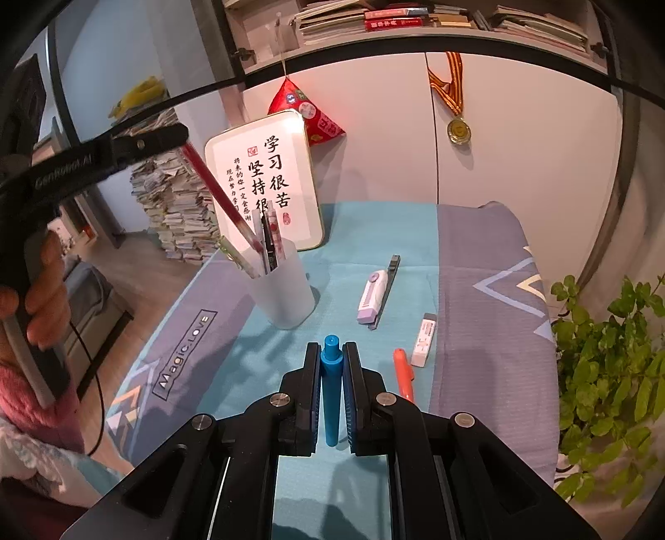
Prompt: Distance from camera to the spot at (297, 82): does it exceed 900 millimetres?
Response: no

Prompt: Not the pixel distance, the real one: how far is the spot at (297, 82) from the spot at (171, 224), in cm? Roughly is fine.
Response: Best guess: 120 centimetres.

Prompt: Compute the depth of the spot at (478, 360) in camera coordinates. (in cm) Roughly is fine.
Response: Close to 23 centimetres.

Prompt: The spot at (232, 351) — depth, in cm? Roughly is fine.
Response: It's 31 centimetres away.

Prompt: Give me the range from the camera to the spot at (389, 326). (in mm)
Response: The spot at (389, 326) sits about 292 millimetres away.

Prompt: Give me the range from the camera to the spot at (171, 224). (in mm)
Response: Close to 1307 millimetres.

